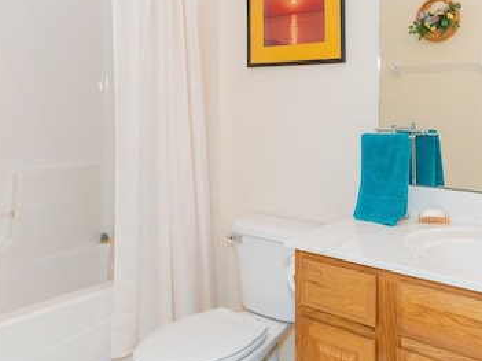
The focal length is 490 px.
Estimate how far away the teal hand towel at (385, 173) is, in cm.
162.4
